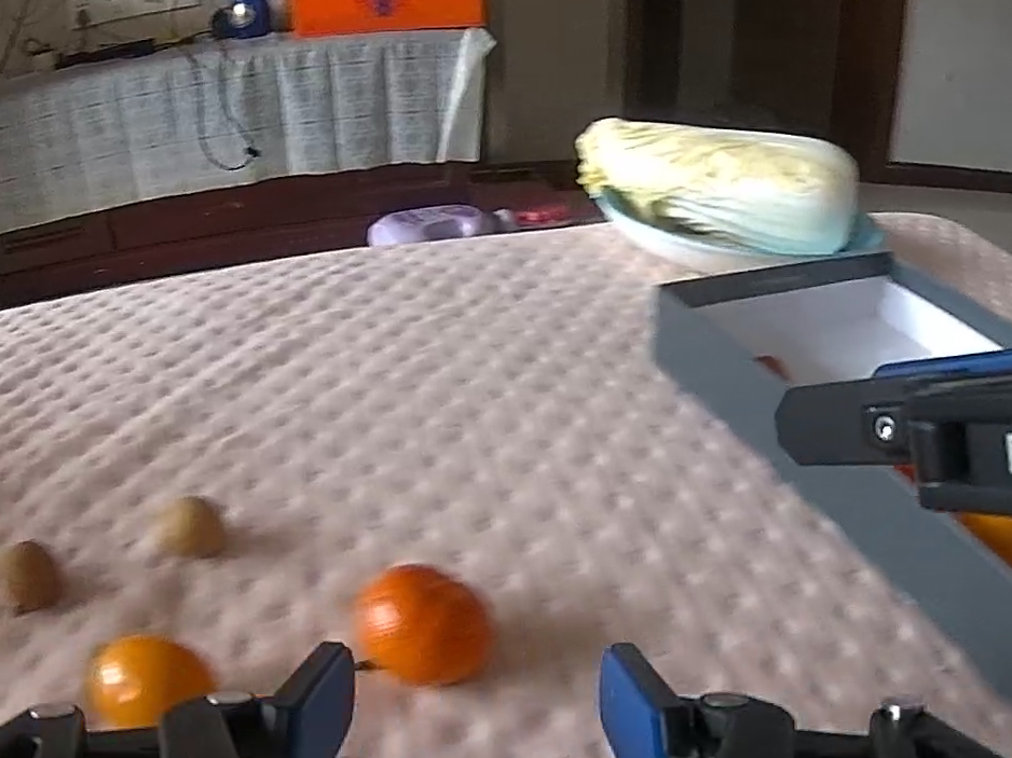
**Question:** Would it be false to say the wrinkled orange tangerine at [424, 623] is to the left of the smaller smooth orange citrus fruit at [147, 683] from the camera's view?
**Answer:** yes

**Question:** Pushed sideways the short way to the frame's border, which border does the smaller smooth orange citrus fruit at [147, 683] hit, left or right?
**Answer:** left

